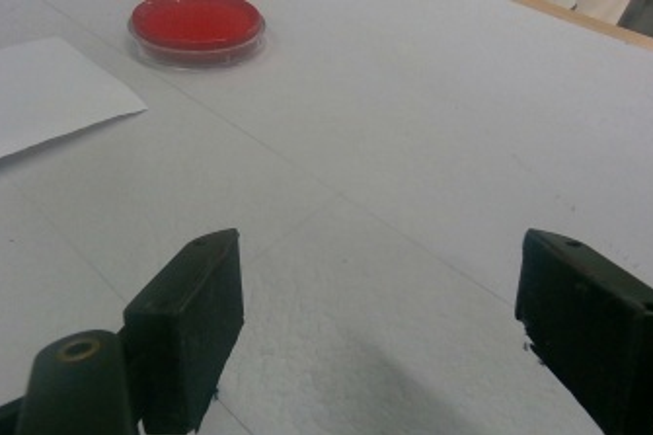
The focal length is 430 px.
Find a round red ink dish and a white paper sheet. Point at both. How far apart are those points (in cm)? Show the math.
Round red ink dish: at (192, 34), depth ≈ 24.4 cm
White paper sheet: at (16, 94), depth ≈ 20.8 cm
Gap in the image plane ≈ 8.8 cm
Depth gap = 24.4 - 20.8 = 3.6 cm
Total distance = sqrt(gap in the image plane^2 + depth gap^2) = sqrt(8.8^2 + 3.6^2) = 9.5 cm
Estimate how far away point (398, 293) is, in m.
0.154
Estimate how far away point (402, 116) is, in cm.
23.1
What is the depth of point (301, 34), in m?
0.283
